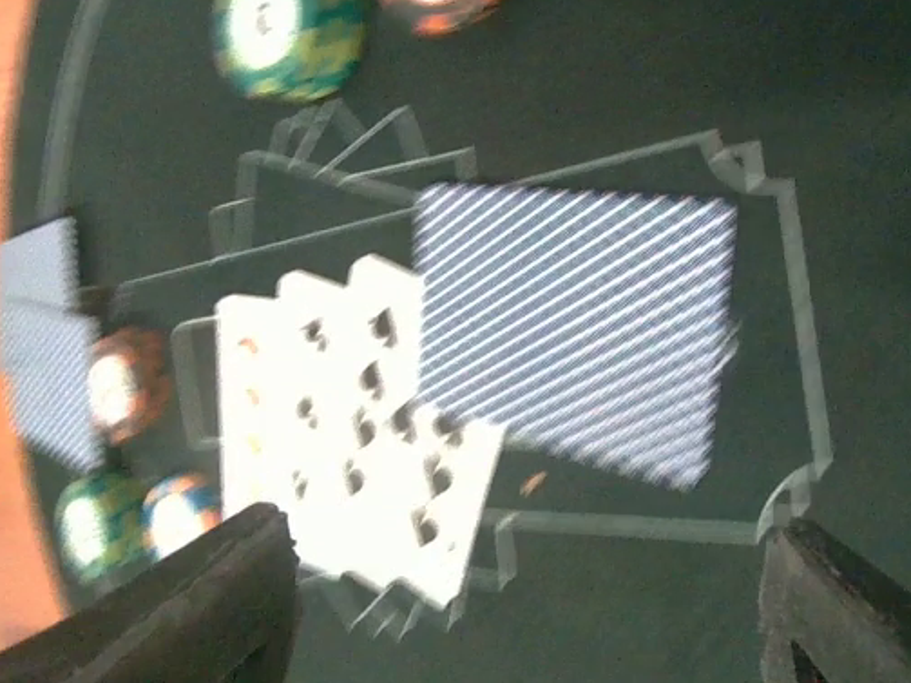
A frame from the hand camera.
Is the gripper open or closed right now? It's open.
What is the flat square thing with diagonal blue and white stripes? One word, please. Card
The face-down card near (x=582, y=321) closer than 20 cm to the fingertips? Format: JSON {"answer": true}
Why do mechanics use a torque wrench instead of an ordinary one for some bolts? A torque wrench lets them tighten a bolt to a set amount so it's neither too loose nor too tight.
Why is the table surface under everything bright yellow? It's dark green, not yellow.
